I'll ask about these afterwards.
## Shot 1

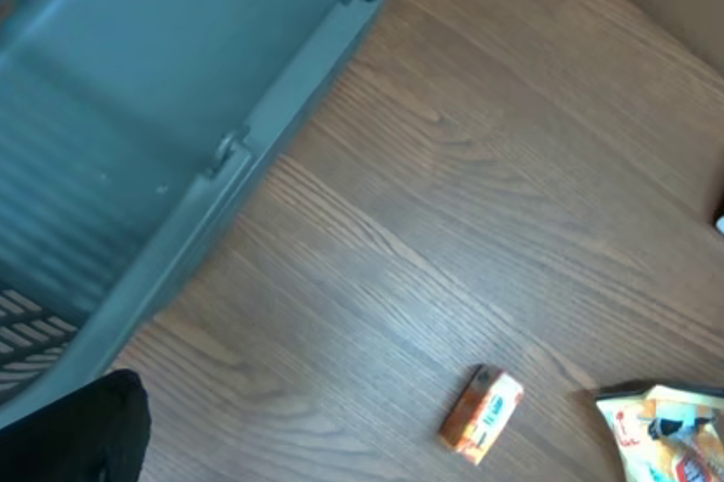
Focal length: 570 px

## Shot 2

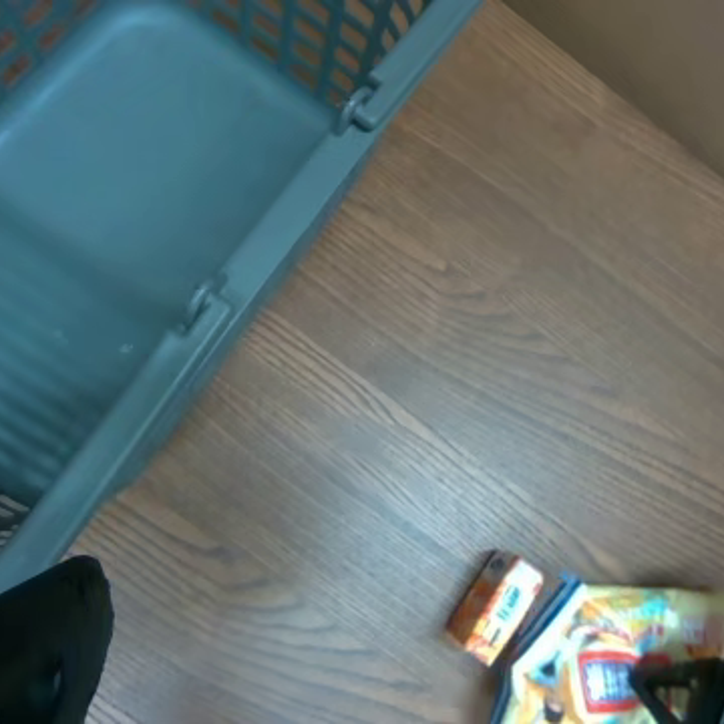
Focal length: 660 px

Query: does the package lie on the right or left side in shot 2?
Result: right
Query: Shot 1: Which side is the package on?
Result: right
